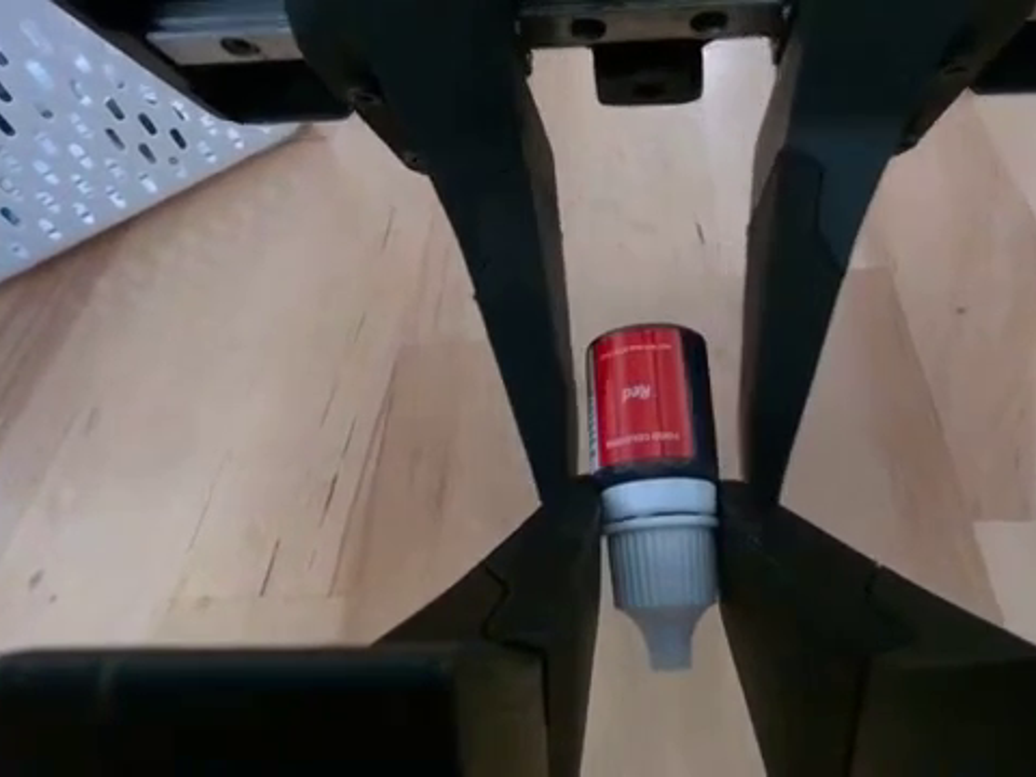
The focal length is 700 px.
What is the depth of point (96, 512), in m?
0.176
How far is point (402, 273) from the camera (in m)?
0.216
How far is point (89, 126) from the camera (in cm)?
21.2
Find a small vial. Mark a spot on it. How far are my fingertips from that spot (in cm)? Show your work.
Where the fingertips would meet: at (659, 516), depth ~ 11.0 cm
Small vial: at (655, 460), depth ~ 9.8 cm
Ahead = object depth - fingertip depth = 9.8 - 11.0 = -1.2 cm
Right of the fingertips ~ -0.2 cm
Down from the fingertips ~ -1.0 cm
Straight-line distance = sqrt(ahead**2 + right**2 + down**2) = sqrt((-1.2)**2 + (-0.2)**2 + (-1.0)**2) = 1.6 cm
